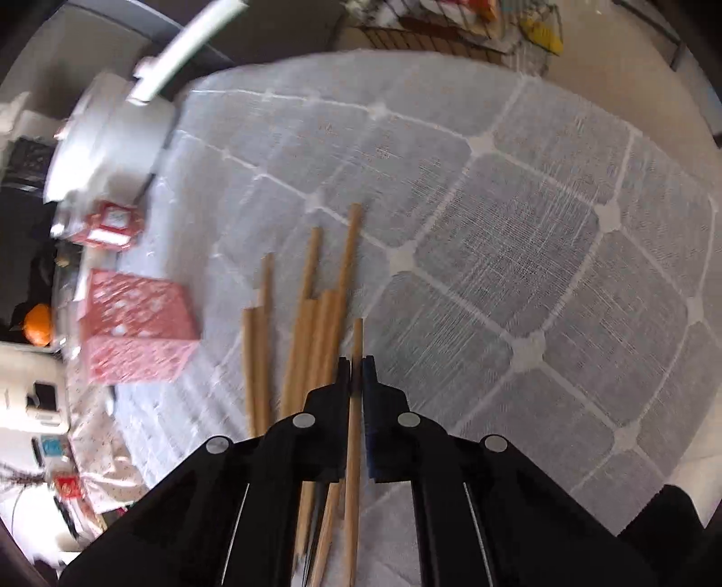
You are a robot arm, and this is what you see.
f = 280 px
Operator: distance from the spot at (280, 149) to the spot at (514, 164), in cm? Round it.
Robot: 16cm
Operator: What's the depth of the spot at (143, 339) in this frame, in cm? Round it.
Robot: 16cm
Operator: Farther one, the spot at (280, 149) or the spot at (514, 164)?
Robot: the spot at (280, 149)
Operator: i need the depth for the spot at (335, 114)
(Unit: cm) Round it.
Robot: 16cm
Operator: need distance the spot at (143, 339) to the spot at (305, 107)
(Unit: cm) Round it.
Robot: 21cm
Operator: How far does the camera sit from the spot at (267, 305), in cm? Round it.
Robot: 17cm
Operator: Is the spot at (575, 338) more distant from the camera than 20cm? Reply YES or NO.
Robot: NO
Operator: Let me know the depth of the spot at (305, 107). (Unit: cm) Round it.
Robot: 18cm
